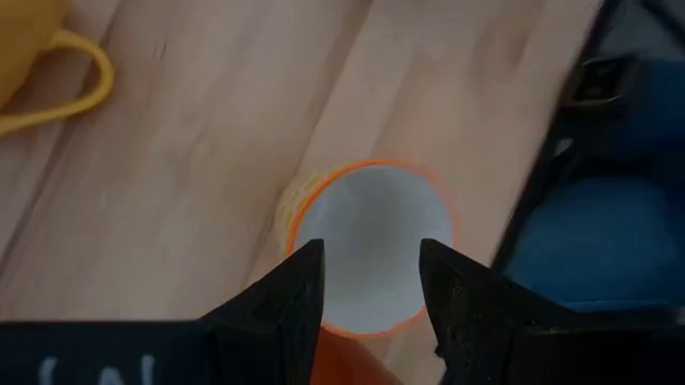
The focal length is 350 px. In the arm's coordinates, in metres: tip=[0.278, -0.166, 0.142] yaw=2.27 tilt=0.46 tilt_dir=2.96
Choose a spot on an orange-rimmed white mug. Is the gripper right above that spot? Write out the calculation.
Orange-rimmed white mug: at (371, 206)
Going straight down, the gripper lands at: (331, 233)
Error right in the image ≈ 0.020 m
Error up in the image ≈ 0.011 m
Image right, in the arm's axes = (cos(yaw), sin(yaw)) = (cos(2.27), sin(2.27)) = (-0.644, 0.765)
Image up, in the arm's axes = (-sin(yaw), cos(yaw)) = (-0.765, -0.644)
Move = error right · image right + error up · image up = 0.020 · (-0.644, 0.765) + 0.011 · (-0.765, -0.644) = (-0.021, 0.008) m
Goal = tip + move = (0.278, -0.166) + (-0.021, 0.008) = (0.257, -0.158) m
Distance to move = √((-0.021)² + 0.008²) = 0.022 m
Lined up (within 0.02 m)? 0.022 ≥ 0.02, so no
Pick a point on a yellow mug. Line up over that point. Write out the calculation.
Yellow mug: at (32, 33)
Going straight down, the gripper lands at: (331, 233)
Error right in the image ≈ -0.128 m
Error up in the image ≈ 0.095 m
Image right, in the arm's axes = (cos(yaw), sin(yaw)) = (cos(2.27), sin(2.27)) = (-0.644, 0.765)
Image up, in the arm's axes = (-sin(yaw), cos(yaw)) = (-0.765, -0.644)
Move = error right · image right + error up · image up = -0.128 · (-0.644, 0.765) + 0.095 · (-0.765, -0.644) = (0.010, -0.159) m
Goal = tip + move = (0.278, -0.166) + (0.010, -0.159) = (0.288, -0.325) m
Distance to move = √(0.010² + (-0.159)²) = 0.159 m
Lined up before the move (within 0.02 m)? 0.159 ≥ 0.02, so no
